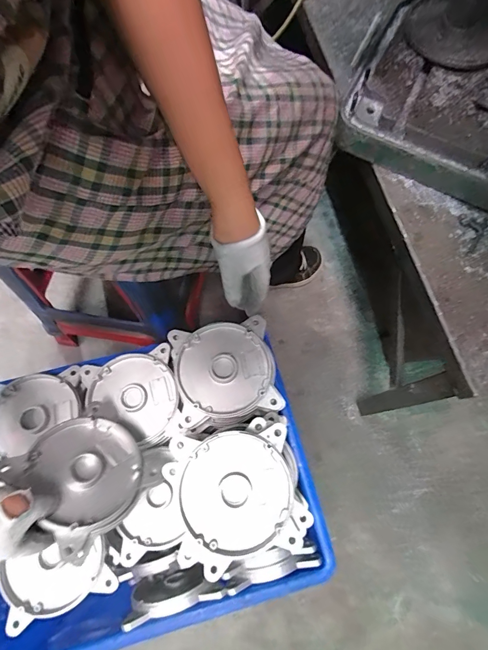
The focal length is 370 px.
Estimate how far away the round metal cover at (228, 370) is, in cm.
55.5
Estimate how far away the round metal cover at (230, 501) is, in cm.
45.6
